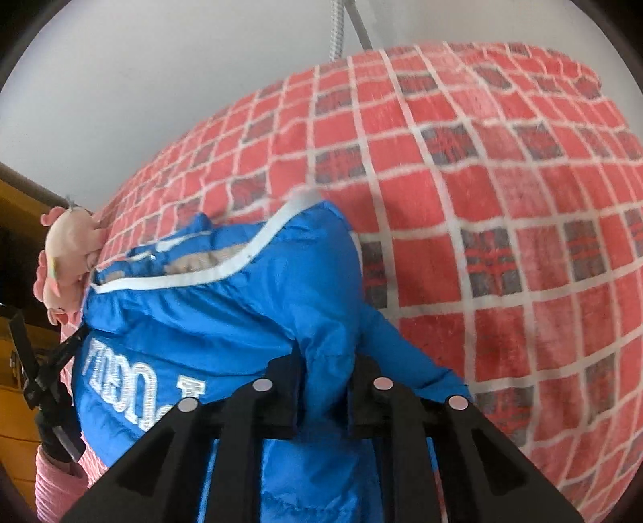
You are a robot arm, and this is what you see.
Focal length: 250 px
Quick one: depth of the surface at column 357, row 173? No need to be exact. 18 cm.
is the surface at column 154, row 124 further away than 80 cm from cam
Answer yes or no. No.
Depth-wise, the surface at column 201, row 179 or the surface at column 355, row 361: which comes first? The surface at column 355, row 361.
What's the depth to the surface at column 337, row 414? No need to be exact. 8 cm.
